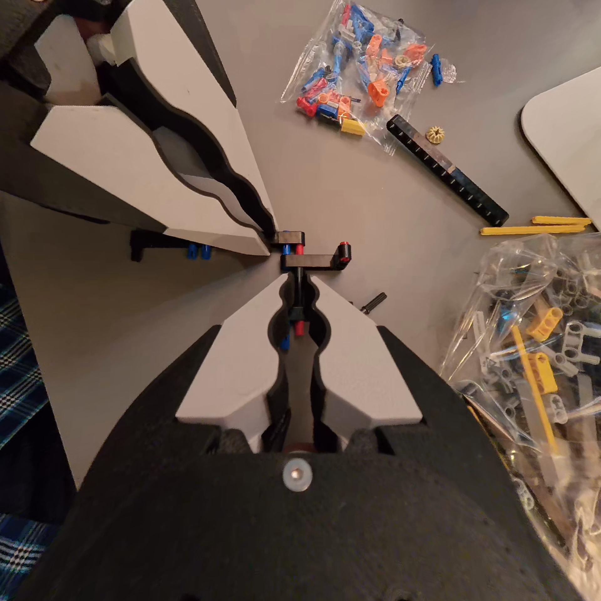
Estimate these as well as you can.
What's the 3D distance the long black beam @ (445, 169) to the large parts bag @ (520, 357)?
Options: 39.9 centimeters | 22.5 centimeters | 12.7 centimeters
12.7 centimeters
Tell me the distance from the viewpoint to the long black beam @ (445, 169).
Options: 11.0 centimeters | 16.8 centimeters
16.8 centimeters
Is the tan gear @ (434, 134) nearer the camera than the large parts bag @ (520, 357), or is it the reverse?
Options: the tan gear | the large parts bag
the large parts bag
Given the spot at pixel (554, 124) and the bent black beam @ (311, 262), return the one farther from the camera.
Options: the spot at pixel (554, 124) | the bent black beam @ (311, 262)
the spot at pixel (554, 124)
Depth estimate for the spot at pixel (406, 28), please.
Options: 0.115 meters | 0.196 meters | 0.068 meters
0.196 meters
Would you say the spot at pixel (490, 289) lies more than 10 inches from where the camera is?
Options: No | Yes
No
